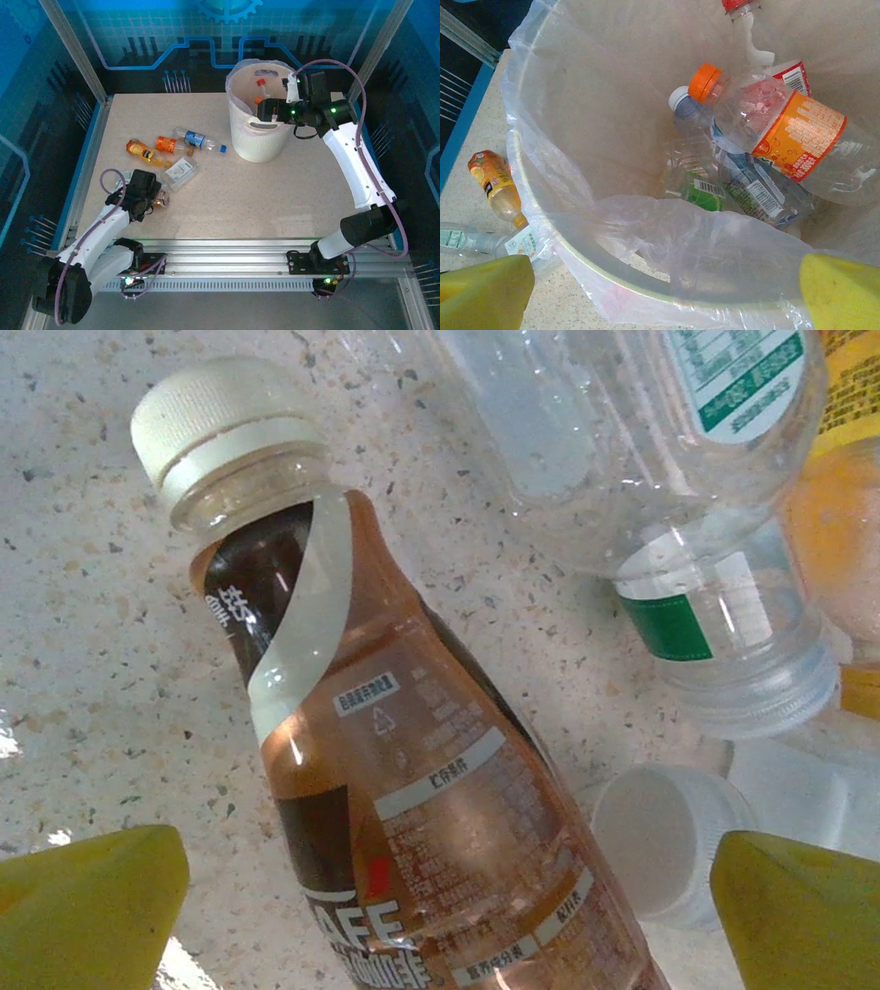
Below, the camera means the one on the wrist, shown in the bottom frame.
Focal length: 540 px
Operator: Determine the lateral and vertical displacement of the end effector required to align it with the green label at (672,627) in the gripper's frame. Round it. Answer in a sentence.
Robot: To aim the arm at the green label at (672,627), jog it 5 cm to the right and 2 cm up.
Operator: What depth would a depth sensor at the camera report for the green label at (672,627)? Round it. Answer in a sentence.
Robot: The depth at the green label at (672,627) is 13 cm.
